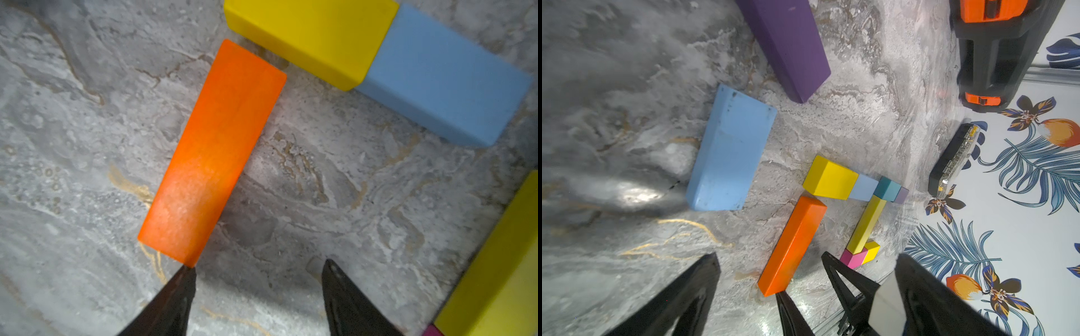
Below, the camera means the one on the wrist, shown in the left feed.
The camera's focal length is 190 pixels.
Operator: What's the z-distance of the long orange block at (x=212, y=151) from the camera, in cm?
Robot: 7.8 cm from the camera.
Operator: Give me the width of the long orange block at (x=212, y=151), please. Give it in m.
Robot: My estimate is 0.028 m.
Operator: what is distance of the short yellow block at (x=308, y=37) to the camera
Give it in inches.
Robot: It's 2.8 in away.
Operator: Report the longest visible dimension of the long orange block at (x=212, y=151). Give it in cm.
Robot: Roughly 8.7 cm at its longest.
